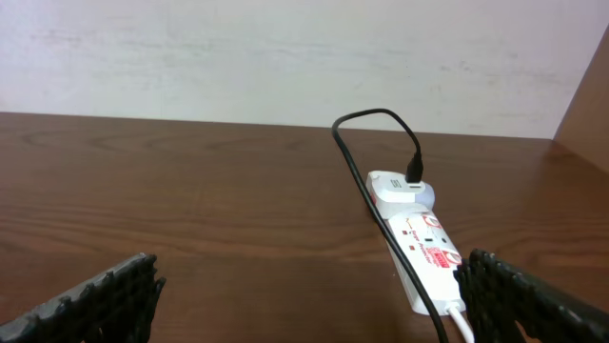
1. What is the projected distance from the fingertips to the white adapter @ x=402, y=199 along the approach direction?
approximately 23.3 cm
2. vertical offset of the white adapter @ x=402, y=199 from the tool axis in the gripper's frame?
down 10.4 cm
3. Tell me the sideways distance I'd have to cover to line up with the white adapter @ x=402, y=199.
right 11.3 cm
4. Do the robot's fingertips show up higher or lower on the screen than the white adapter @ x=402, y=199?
lower
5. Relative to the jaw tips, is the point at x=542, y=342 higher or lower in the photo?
lower
